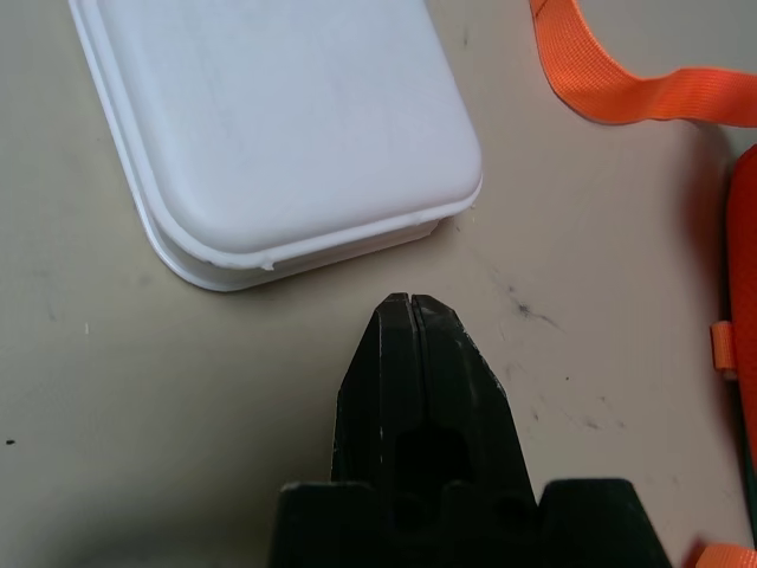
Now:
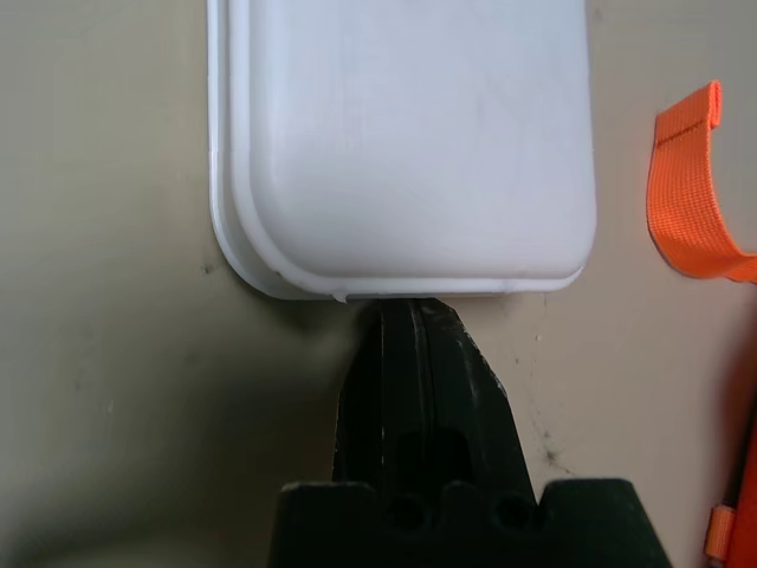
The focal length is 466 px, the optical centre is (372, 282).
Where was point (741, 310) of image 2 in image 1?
[678, 146]
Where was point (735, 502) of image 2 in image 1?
[729, 315]
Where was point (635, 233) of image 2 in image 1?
[543, 100]
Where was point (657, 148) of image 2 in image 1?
[536, 19]
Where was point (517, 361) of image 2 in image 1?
[460, 233]
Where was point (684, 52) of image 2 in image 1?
out of view
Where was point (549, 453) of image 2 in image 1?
[522, 309]
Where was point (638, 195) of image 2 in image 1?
[534, 67]
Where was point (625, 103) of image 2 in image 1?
out of view
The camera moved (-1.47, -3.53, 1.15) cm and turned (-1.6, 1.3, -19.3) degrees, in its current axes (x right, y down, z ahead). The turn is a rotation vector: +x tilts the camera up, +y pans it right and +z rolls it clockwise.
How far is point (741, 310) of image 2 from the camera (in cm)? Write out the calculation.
In image 1: (678, 146)
Lens distortion: small
Without the rotation = (678, 146) rotated by (1.6, -1.3, 19.3) degrees = (694, 241)
Parallax in y = 241 − 310 = -69 px
Pixels from centre = 241 − 282 = -41 px
Depth = (focal length × move down − pixels from centre × move ahead) ÷ parallax = (466 × (-3.53) − (-41) × 1.15) ÷ (-69) = (-1644.98 − (-47.15)) ÷ (-69) = -1597.83 ÷ (-69) = 23.2 cm
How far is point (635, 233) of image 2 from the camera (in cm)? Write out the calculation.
In image 1: (543, 100)
Lens distortion: small
Without the rotation = (543, 100) rotated by (1.6, -1.3, 19.3) degrees = (585, 152)
Parallax in y = 152 − 233 = -81 px
Pixels from centre = 152 − 282 = -130 px
Depth = (focal length × move down − pixels from centre × move ahead) ÷ parallax = (466 × (-3.53) − (-130) × 1.15) ÷ (-81) = (-1644.98 − (-149.5)) ÷ (-81) = -1495.48 ÷ (-81) = 18.5 cm
